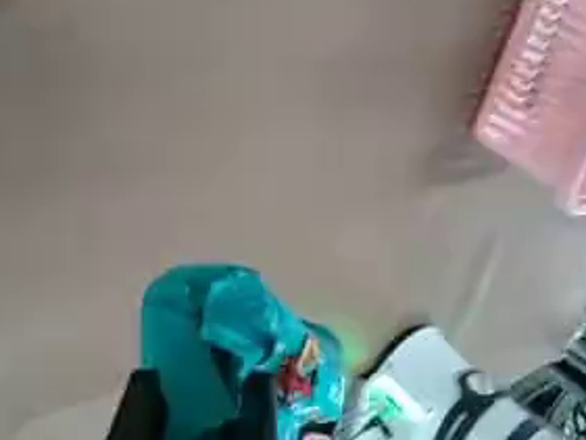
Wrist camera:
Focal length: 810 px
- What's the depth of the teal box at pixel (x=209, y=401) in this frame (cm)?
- Roughly 14.2 cm
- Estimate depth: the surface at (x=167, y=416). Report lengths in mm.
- Roughly 141 mm
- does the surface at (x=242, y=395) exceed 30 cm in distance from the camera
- Nope
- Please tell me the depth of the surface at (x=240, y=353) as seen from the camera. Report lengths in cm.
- Roughly 15.1 cm
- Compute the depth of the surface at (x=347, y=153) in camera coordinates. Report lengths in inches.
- Roughly 32.3 in
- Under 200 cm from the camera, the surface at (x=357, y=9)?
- Yep
